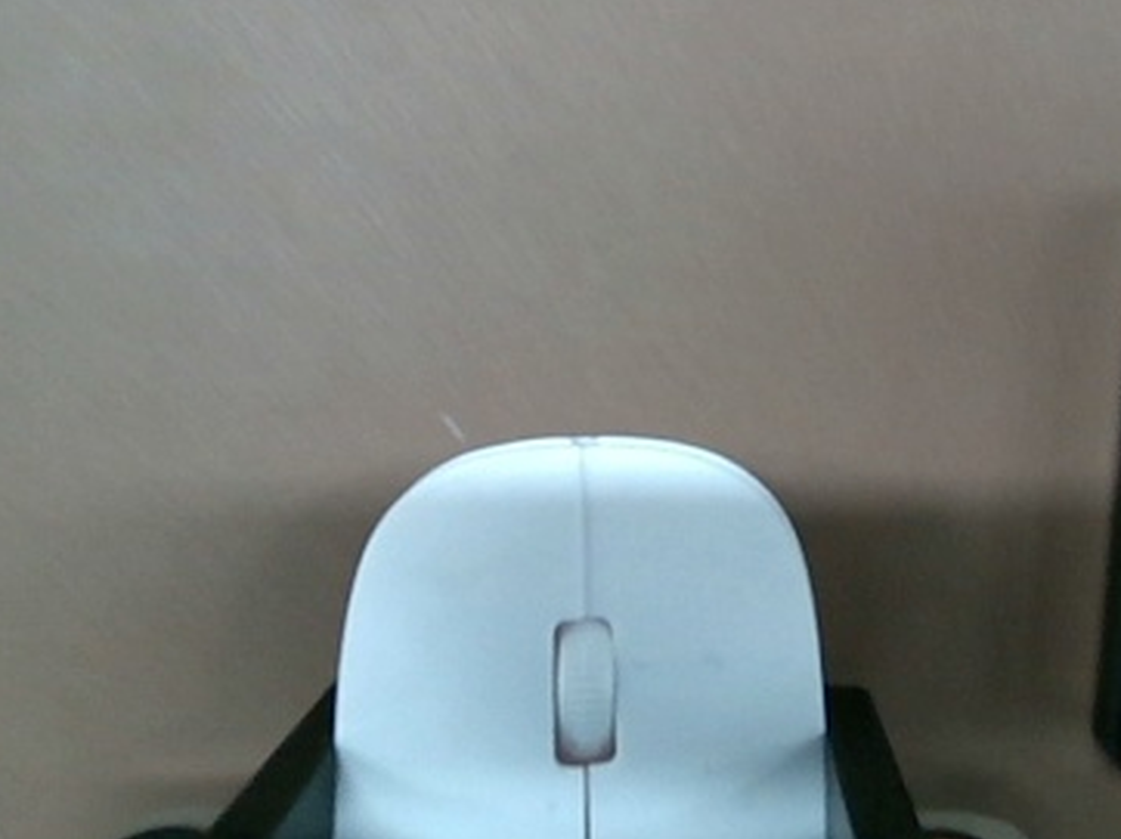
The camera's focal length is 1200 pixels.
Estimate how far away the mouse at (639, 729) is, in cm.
14.0
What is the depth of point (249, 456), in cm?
16.3
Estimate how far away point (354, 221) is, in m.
0.164
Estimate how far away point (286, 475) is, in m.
0.163
